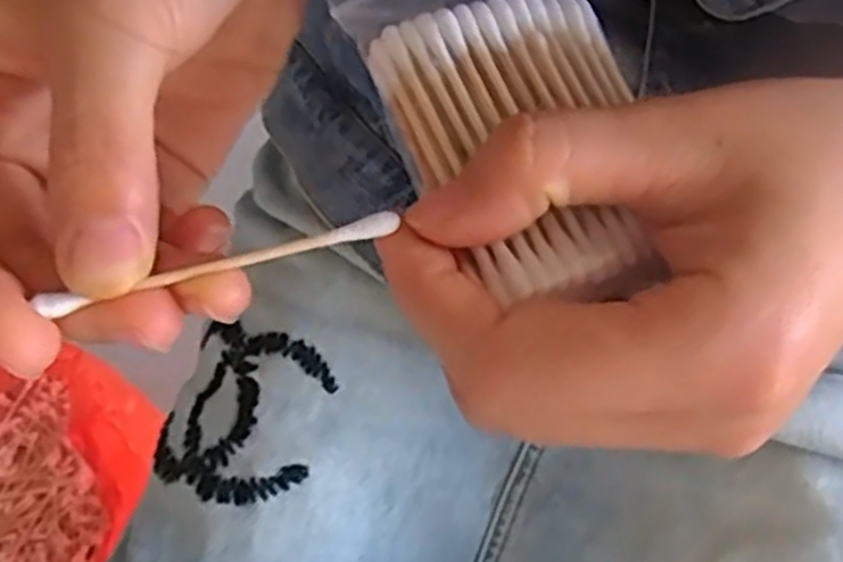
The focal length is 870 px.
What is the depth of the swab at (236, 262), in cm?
16.9
